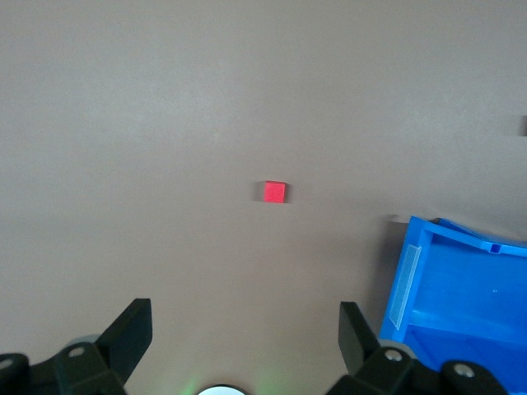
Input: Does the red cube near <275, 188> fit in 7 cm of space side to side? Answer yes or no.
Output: Yes.
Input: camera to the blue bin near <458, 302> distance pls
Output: 61.9 cm.
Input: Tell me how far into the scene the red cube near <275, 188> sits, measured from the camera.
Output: 56.7 cm.
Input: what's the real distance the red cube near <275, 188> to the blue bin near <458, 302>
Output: 42.5 cm.
